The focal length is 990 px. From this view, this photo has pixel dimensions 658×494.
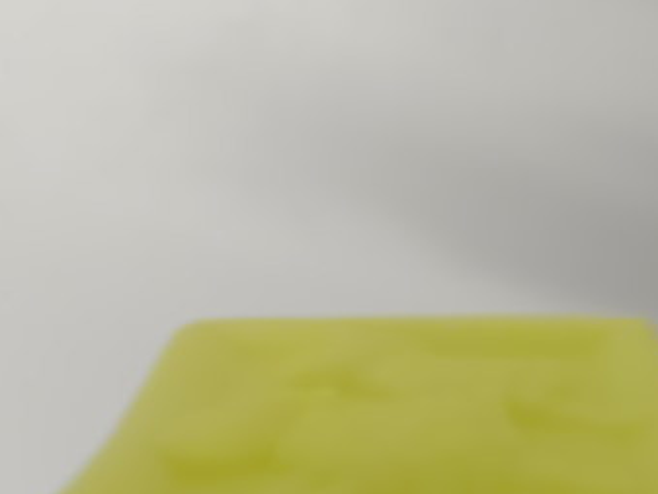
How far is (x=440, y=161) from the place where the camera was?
29.7 cm

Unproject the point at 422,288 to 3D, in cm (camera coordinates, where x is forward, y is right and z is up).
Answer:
(30.7, 2.9, -1.3)

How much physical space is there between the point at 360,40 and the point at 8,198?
117 mm

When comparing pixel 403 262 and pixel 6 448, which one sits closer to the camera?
pixel 403 262

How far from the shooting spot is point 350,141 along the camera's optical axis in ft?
0.98

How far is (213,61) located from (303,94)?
0.090ft

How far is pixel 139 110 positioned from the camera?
0.30 meters

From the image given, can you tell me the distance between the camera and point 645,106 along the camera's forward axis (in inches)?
11.33

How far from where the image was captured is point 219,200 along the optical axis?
1.007 ft

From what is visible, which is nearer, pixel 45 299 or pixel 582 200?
pixel 582 200

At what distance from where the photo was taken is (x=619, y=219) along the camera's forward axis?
0.30 m

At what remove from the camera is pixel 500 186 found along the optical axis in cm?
29.7

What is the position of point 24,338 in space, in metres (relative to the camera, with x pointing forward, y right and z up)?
(0.323, -0.096, -0.029)

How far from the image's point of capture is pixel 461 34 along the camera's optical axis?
28.9cm

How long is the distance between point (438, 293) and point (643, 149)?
76 mm

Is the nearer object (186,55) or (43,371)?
(186,55)

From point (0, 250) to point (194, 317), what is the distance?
62 mm

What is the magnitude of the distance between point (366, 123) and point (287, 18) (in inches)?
1.46

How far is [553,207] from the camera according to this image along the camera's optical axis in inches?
11.71

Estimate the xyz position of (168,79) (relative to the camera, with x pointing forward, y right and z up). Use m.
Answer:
(0.300, -0.046, 0.049)

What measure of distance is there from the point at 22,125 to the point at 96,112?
0.02 meters
